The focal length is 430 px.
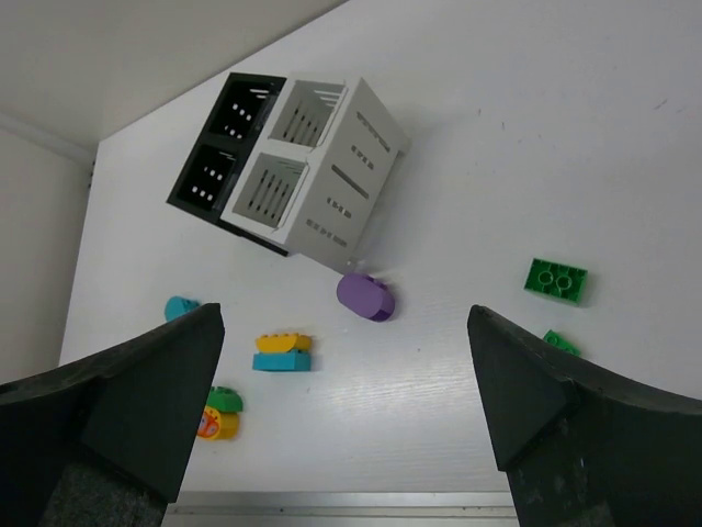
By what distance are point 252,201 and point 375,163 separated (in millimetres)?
146

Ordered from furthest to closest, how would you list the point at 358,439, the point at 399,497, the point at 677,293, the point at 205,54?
1. the point at 205,54
2. the point at 358,439
3. the point at 399,497
4. the point at 677,293

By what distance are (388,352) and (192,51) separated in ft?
2.101

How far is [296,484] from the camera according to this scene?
1.582 ft

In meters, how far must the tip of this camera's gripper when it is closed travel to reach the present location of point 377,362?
0.341

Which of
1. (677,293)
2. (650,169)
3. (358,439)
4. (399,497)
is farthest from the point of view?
(358,439)

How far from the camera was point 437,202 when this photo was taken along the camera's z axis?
0.498m

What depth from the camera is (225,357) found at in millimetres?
582

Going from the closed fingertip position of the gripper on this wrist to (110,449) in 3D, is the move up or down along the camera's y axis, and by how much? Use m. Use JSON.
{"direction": "down", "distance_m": 0.018}

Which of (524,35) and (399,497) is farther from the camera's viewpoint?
(524,35)

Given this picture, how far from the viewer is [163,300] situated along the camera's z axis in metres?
0.683

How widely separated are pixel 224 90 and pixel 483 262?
0.384 meters

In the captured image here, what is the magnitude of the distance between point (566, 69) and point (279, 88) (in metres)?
0.320

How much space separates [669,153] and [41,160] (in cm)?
108.9

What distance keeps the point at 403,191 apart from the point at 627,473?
476mm

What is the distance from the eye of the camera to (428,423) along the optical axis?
1.416 ft

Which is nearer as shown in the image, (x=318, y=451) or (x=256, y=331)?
(x=318, y=451)

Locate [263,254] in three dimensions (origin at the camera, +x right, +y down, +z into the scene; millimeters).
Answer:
(-136, -9, 607)

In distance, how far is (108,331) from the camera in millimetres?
733

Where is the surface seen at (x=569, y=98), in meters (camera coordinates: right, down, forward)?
(0.223, -0.173, 0.456)

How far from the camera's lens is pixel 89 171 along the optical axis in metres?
0.982

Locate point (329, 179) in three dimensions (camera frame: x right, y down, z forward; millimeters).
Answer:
(-32, -83, 442)

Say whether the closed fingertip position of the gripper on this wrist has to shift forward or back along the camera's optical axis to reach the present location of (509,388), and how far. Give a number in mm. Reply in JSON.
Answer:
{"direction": "back", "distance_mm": 41}

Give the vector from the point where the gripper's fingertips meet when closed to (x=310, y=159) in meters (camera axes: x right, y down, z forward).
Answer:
(-0.044, -0.120, 0.283)

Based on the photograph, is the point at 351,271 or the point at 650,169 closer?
the point at 650,169

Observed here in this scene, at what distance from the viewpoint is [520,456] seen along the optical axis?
10.1cm

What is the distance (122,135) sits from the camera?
35.71 inches
